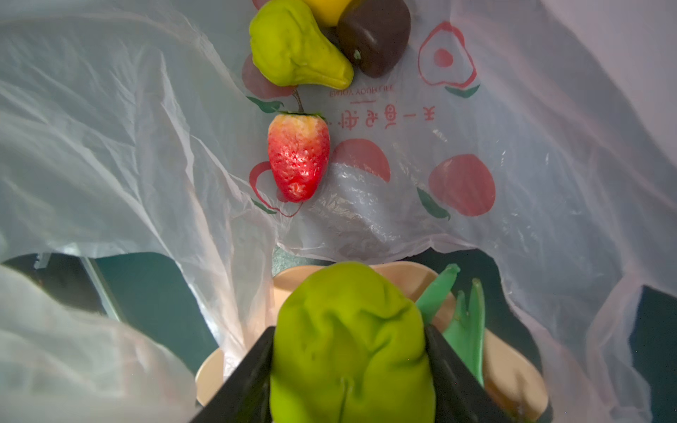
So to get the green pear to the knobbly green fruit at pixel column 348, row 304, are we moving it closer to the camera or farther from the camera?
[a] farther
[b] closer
b
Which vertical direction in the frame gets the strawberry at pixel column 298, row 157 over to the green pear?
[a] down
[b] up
b
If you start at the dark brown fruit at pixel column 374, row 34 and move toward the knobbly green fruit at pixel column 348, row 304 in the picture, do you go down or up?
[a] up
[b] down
b
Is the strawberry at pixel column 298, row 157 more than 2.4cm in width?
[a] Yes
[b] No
a
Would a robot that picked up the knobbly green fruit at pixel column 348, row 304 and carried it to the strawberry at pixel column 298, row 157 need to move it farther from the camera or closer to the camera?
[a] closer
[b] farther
b
